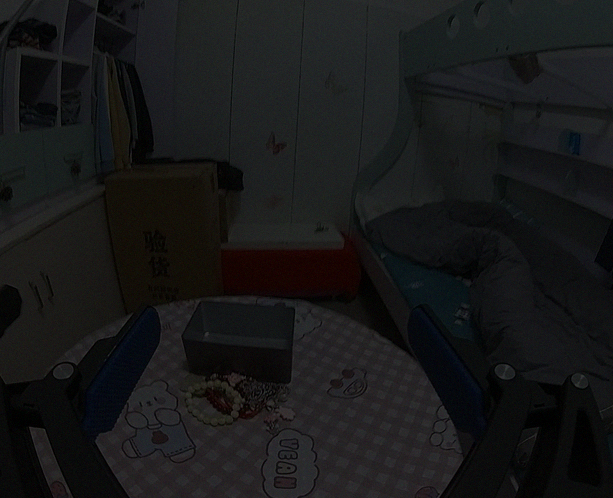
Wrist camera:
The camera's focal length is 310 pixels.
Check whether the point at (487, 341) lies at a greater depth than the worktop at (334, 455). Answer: yes
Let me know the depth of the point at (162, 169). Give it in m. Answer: 1.219 meters
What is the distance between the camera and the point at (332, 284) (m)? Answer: 1.750 meters
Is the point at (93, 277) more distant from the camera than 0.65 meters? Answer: yes
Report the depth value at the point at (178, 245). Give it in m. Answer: 1.190 meters
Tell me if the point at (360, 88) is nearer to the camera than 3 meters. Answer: yes
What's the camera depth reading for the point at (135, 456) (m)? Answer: 0.249 meters
